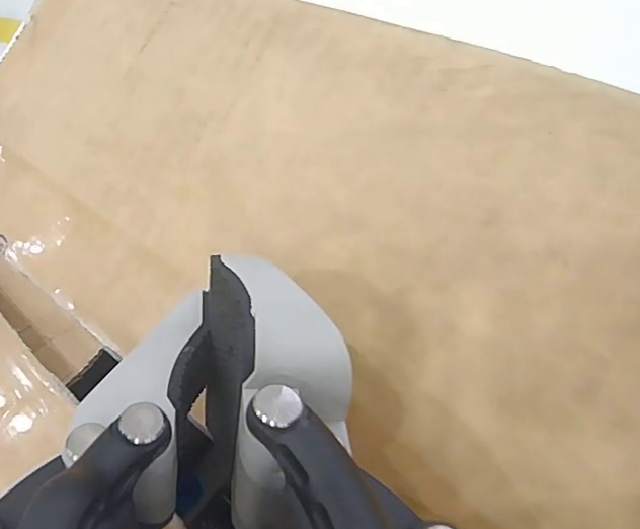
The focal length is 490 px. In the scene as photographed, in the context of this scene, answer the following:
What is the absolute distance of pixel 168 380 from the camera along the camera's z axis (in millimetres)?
91

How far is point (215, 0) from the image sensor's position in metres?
0.15

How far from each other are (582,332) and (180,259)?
0.09m

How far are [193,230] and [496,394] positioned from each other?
0.259ft

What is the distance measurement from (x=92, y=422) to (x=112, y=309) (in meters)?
0.05

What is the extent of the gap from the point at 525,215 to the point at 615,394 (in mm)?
35

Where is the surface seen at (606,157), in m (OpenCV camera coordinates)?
(0.052, -0.019, 0.101)

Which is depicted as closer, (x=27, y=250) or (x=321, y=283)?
(x=321, y=283)

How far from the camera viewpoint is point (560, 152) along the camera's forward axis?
10.4cm

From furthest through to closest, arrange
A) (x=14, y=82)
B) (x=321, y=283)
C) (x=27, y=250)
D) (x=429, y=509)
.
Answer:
(x=14, y=82)
(x=27, y=250)
(x=321, y=283)
(x=429, y=509)

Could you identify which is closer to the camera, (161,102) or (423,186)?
(423,186)

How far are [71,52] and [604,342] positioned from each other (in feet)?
0.60

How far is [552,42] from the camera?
29.7cm

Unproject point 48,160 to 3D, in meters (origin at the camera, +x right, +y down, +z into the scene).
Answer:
(-0.092, -0.035, 0.151)

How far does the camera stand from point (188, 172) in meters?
0.13

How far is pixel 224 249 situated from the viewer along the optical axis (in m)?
0.12

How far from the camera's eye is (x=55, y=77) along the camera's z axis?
164 mm

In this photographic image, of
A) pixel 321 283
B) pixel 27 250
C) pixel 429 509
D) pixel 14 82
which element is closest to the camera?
pixel 429 509

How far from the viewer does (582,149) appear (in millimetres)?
103

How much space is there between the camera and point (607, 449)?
84 millimetres

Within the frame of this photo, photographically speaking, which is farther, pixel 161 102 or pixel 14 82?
pixel 14 82

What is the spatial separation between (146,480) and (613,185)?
0.325ft

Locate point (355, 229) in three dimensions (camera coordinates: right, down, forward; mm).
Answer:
(6, -7, 111)
